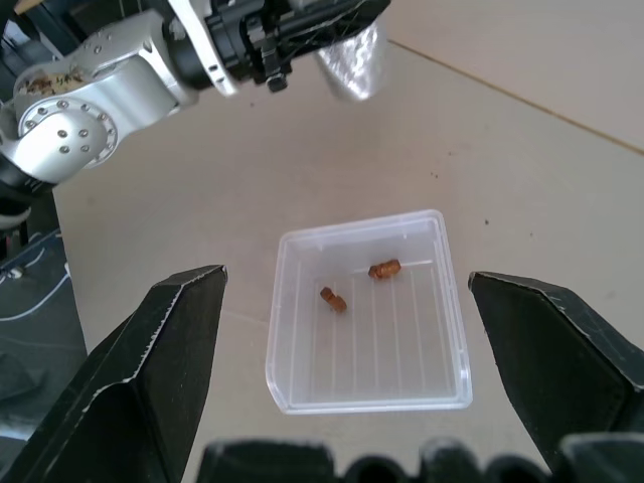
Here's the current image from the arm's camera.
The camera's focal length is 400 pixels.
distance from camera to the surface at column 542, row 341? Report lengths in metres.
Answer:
I'd estimate 0.074 metres.
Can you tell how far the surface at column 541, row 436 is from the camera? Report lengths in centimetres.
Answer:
It's 7.6 centimetres away.
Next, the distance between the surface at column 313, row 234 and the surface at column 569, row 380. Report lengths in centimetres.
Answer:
They're about 20.2 centimetres apart.
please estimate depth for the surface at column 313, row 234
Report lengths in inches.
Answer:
About 10.3 inches.
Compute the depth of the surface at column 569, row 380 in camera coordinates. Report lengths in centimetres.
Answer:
I'd say 6.8 centimetres.
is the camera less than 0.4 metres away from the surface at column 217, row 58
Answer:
Yes.
